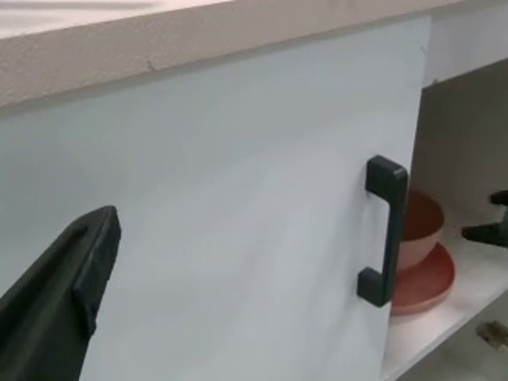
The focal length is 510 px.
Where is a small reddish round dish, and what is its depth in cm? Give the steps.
Pixel: (423, 285)
Endpoints: (410, 270), (436, 305)
Size in the image = sqrt((436 - 410)**2 + (305 - 270)**2) = 44 px
Real size ~ 5.2 cm
Distance from the camera = focal length * real size / size in the image = 510 * 5.2 / 44 = 60.3 cm
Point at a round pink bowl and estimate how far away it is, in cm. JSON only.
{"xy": [423, 214], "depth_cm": 63.4}
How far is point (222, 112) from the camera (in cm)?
20.5
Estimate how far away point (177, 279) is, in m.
0.228
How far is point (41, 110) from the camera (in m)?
0.157
